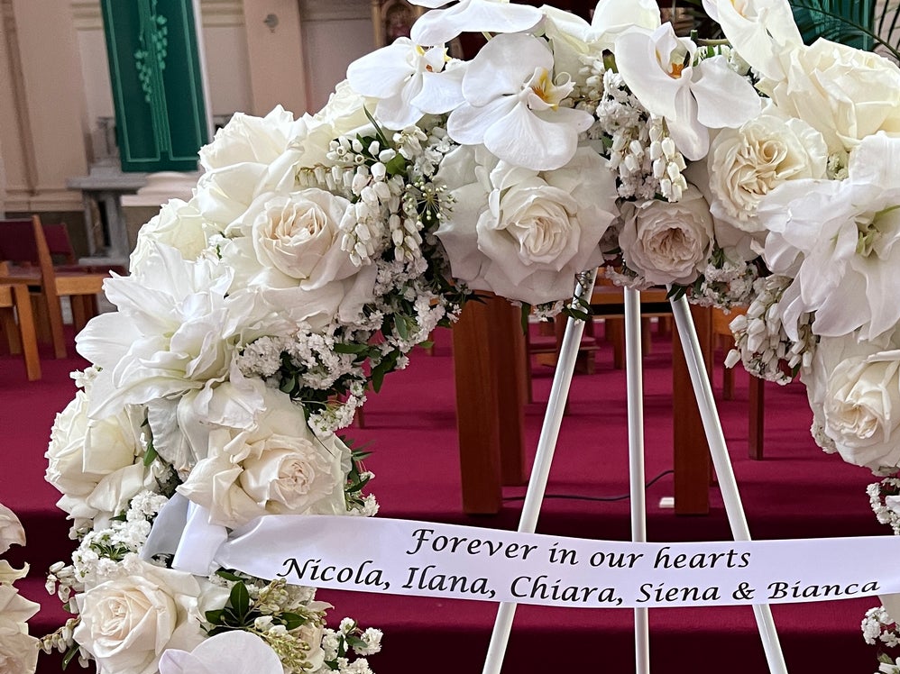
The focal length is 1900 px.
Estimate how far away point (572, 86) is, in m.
1.17
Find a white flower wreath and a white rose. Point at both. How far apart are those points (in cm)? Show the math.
White flower wreath: at (887, 383), depth ≈ 115.7 cm
White rose: at (526, 223), depth ≈ 115.3 cm
Gap across the image ≈ 24.0 cm
Depth gap = 115.7 − 115.3 = 0.4 cm
Distance = √(gap across the image² + depth gap²) = √(24.0² + 0.4²) = 24.0 cm
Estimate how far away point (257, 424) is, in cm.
119.0
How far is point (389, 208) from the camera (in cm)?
117.6
